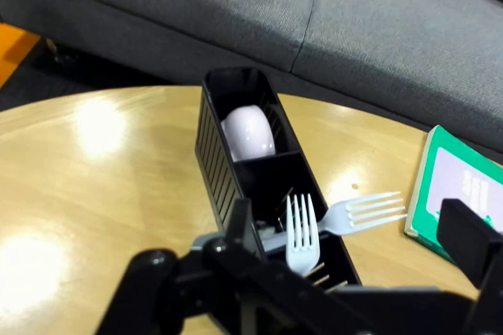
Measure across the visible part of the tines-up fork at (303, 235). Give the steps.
True size ≈ 2.3 cm
Edges: (286, 235), (318, 235)
Apparent size = 318 - 286 = 32 px
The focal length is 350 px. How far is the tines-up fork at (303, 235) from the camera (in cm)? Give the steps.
Depth = focal length * true size / apparent size = 350 * 2.3 / 32 = 25.2 cm
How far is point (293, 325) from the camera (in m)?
0.078
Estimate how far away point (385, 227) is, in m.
0.423
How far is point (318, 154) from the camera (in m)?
0.449
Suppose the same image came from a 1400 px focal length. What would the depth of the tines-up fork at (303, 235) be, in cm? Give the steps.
Depth = focal length * true size / apparent size = 1400 * 2.3 / 32 = 100.6 cm
